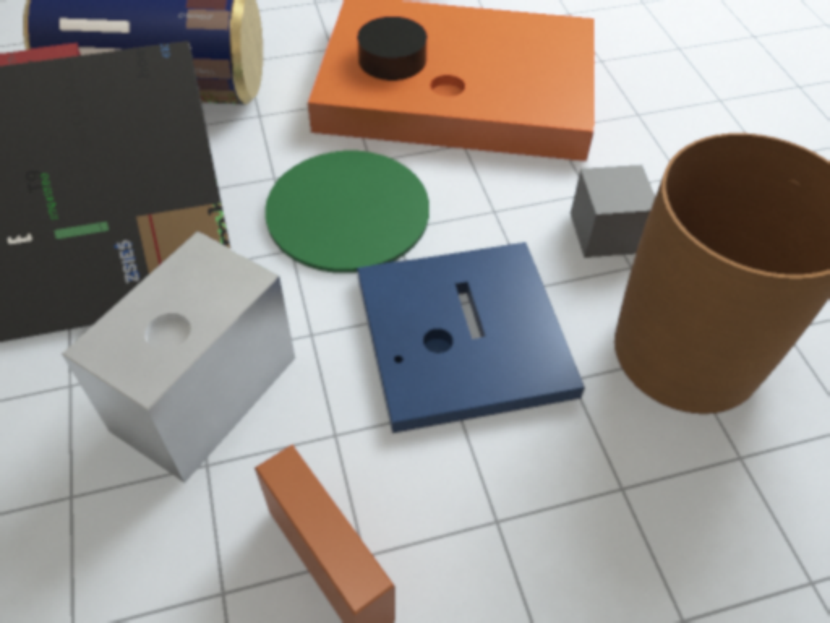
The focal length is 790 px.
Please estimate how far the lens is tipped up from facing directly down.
~37°
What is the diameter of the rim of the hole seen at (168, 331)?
~0.017 metres
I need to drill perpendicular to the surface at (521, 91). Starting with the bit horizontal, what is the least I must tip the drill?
~90°
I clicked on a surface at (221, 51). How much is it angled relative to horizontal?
~60°
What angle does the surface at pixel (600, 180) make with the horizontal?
~0°
